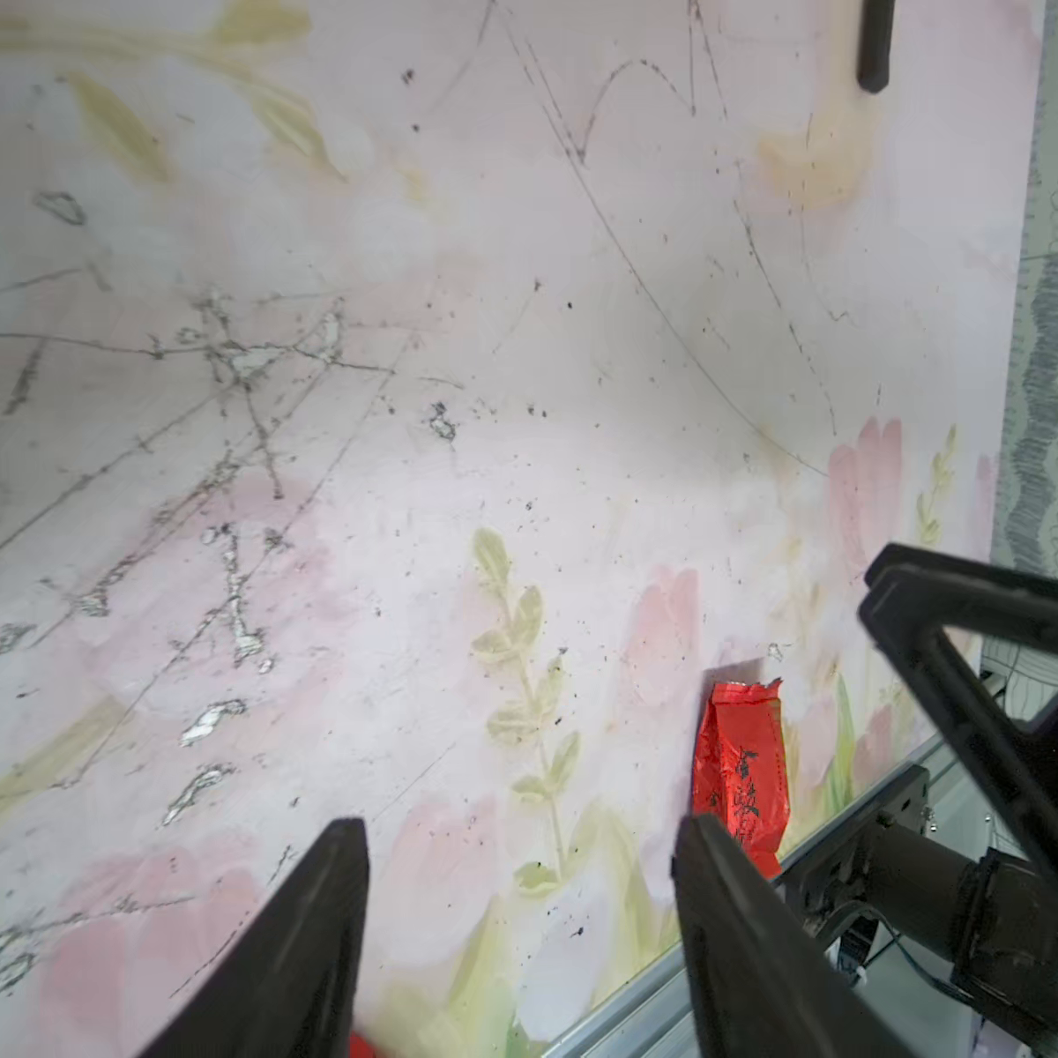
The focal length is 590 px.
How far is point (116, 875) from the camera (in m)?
0.16
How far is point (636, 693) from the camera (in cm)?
27.9
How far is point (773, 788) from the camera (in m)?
0.31
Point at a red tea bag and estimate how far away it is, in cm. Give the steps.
Location: (741, 755)
Edges: (693, 779), (786, 779)
Apparent size = 786 - 693 = 93 px
Actual size ≈ 5.1 cm
Distance from the camera = focal length × actual size / apparent size = 590 × 5.1 / 93 = 32.4 cm
